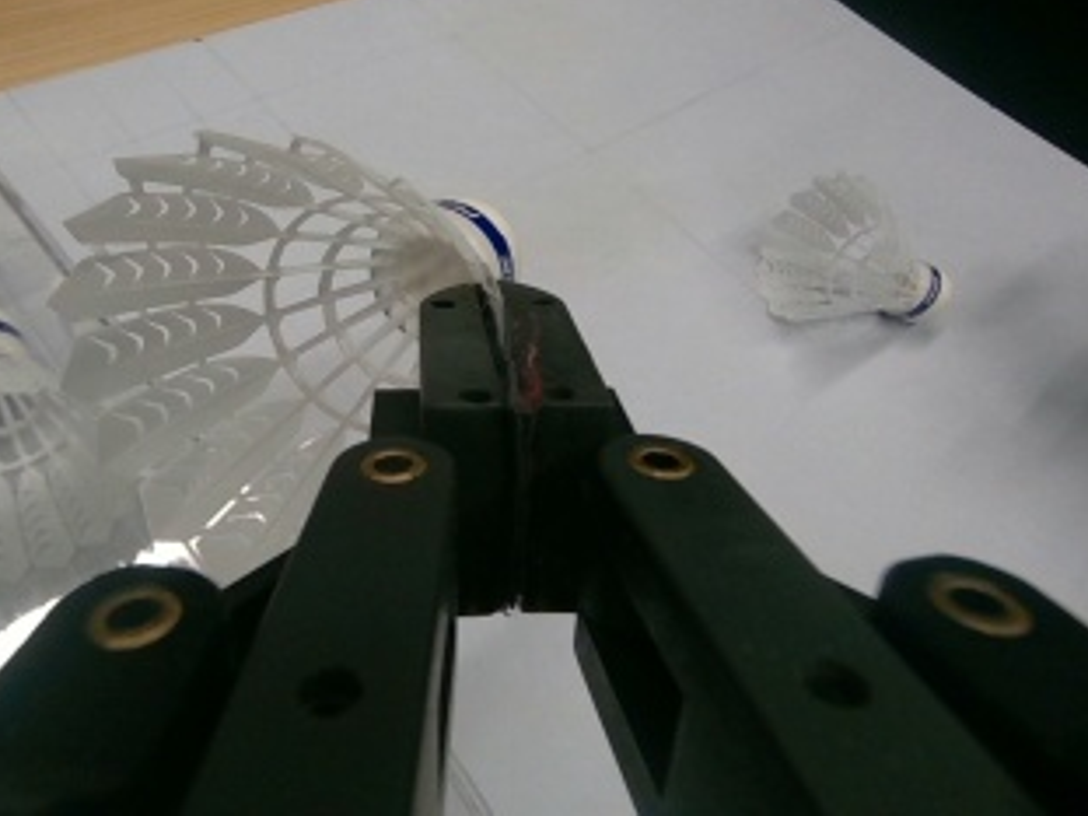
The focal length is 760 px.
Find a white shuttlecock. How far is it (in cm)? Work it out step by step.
Location: (837, 267)
Edge pixels: (855, 176), (855, 313)
Span in pixels = 313 - 176 = 137 px
Actual span ~ 5.6 cm
Distance from the camera = focal length * actual span / span in pixels = 760 * 5.6 / 137 = 31.1 cm
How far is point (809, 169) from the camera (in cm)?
39.4
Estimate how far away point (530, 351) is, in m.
0.104
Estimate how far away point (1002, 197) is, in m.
0.411
